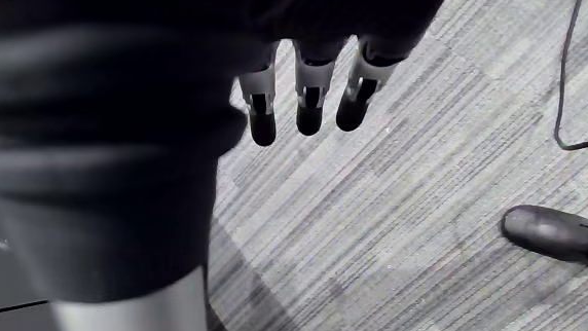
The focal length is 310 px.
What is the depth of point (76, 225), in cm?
6.0
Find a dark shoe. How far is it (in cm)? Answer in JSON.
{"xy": [550, 233], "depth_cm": 48.0}
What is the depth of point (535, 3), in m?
0.540
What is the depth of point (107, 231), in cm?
6.2
